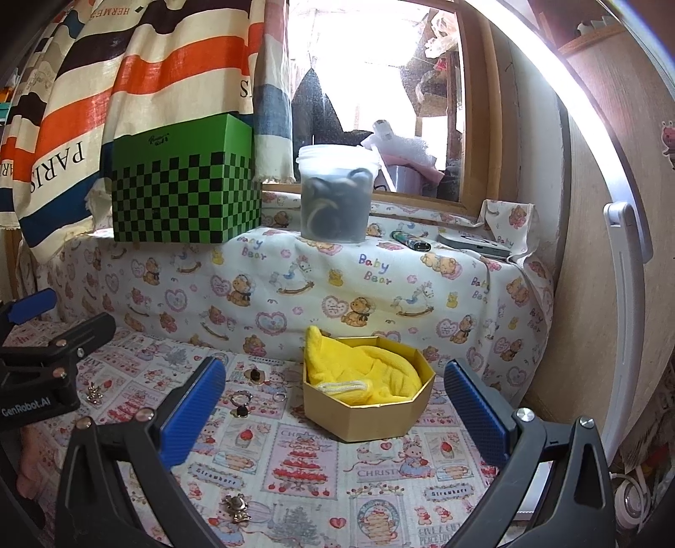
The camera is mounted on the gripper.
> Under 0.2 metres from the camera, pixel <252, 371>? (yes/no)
no
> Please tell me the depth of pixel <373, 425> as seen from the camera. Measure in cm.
17.9 centimetres
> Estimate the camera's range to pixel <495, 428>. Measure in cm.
6.1 centimetres
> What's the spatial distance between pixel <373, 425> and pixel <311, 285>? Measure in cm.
15.4 centimetres
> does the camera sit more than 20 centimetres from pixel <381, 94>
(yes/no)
yes
